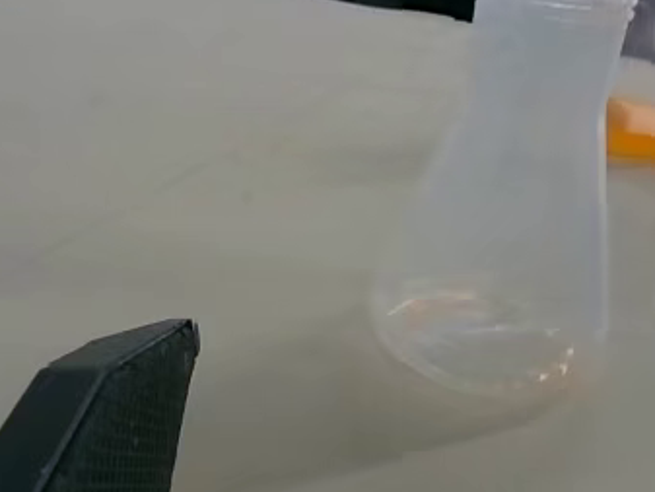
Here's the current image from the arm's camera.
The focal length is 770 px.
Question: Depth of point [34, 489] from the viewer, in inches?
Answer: 2.5 inches

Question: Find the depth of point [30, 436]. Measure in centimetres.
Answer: 6.8 centimetres

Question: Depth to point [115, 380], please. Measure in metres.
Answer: 0.077 metres

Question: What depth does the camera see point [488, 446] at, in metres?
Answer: 0.222 metres

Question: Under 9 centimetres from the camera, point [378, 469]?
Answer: No

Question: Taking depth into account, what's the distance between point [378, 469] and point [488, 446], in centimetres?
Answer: 3.6 centimetres

